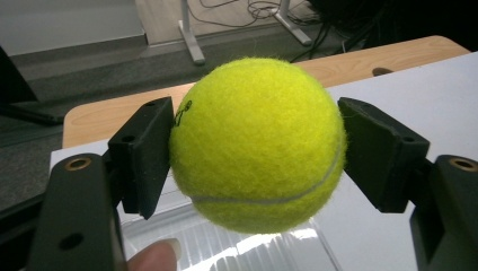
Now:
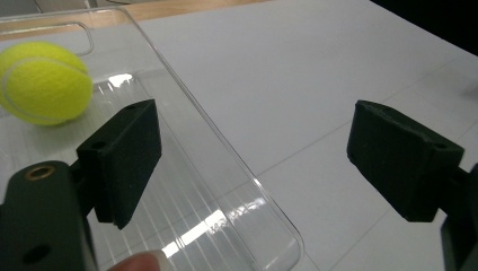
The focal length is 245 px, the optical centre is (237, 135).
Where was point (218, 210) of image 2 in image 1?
out of view
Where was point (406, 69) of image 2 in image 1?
out of view
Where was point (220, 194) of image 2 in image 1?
out of view
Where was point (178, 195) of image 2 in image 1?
out of view
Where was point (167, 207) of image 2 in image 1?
out of view
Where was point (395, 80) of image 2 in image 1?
out of view
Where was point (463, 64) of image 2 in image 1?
out of view
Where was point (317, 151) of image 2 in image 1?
out of view
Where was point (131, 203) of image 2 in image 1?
on the gripper
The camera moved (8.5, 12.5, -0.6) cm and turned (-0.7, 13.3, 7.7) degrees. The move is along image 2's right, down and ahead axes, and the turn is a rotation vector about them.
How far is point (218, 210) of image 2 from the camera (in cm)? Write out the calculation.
In image 1: out of view, so can't triangulate
Estimated depth: about 19.1 cm
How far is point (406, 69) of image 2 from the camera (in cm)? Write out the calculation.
In image 1: out of view, so can't triangulate
Estimated depth: about 39.8 cm
